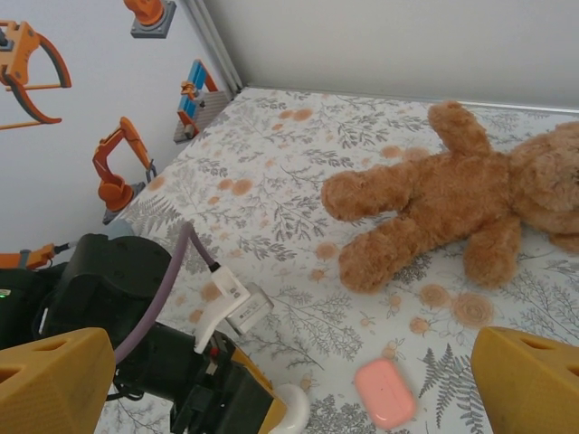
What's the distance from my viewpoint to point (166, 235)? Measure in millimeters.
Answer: 620 millimeters
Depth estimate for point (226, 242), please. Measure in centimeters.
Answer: 55.8 centimeters
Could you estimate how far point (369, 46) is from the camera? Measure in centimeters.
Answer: 66.2 centimeters
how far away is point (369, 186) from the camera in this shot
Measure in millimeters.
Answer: 403 millimeters
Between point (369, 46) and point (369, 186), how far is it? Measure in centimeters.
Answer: 38.9 centimeters
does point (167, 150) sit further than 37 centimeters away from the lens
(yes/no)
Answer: Yes
